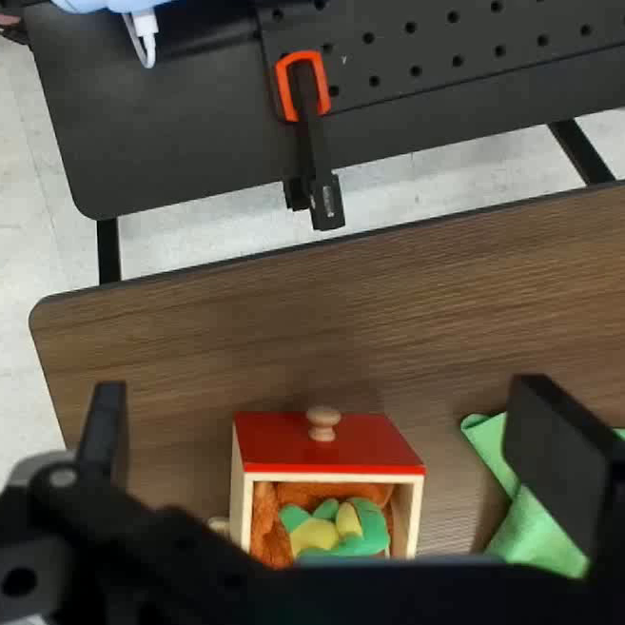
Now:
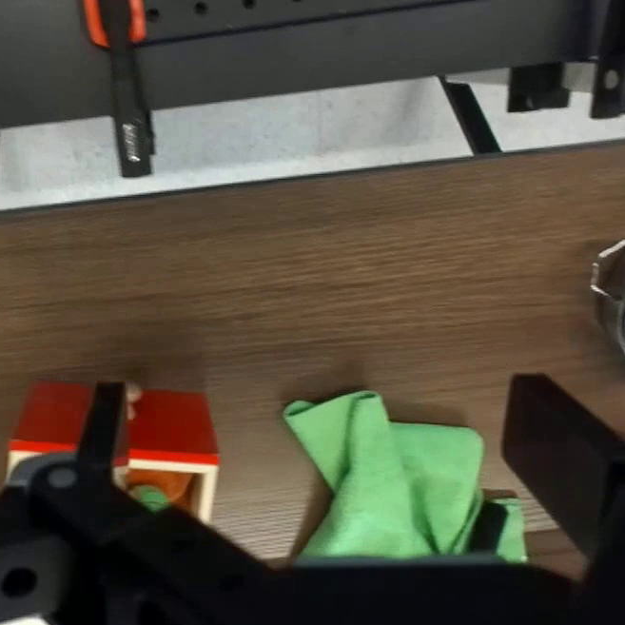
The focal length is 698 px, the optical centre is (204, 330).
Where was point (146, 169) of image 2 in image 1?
[341, 222]
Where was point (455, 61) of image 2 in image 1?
[602, 101]
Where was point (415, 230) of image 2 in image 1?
[571, 252]
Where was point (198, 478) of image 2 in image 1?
[403, 488]
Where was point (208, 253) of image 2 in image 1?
[383, 288]
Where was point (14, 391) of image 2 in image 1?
[214, 422]
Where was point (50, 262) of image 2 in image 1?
[244, 307]
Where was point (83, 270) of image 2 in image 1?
[273, 312]
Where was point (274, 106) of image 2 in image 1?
hidden
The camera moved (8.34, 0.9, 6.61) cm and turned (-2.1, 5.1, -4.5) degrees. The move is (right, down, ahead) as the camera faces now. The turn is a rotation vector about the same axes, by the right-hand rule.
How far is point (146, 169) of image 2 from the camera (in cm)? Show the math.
Same point in image 1: (341, 222)
Lens distortion: small
Corrected for the turn = (341, 222) rotated by (2.1, -5.1, 4.5) degrees = (287, 206)
Parallax in x = 287 - 146 = 141 px
Pixels from centre = 287 - 204 = 83 px
Depth = (focal length · move right - pixels from centre · move ahead) / parallax = (698 · 8.34 - 83 · 6.61) / 141 = (5821.32 - 548.63) / 141 = 5272.69 / 141 = 37.4 cm
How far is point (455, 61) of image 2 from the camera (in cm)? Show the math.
Same point in image 1: (602, 101)
Lens distortion: small
Corrected for the turn = (602, 101) rotated by (2.1, -5.1, 4.5) degrees = (544, 112)
Parallax in x = 544 - 455 = 89 px
Pixels from centre = 544 - 204 = 340 px
Depth = (focal length · move right - pixels from centre · move ahead) / parallax = (698 · 8.34 - 340 · 6.61) / 89 = (5821.32 - 2247.4) / 89 = 3573.92 / 89 = 40.2 cm
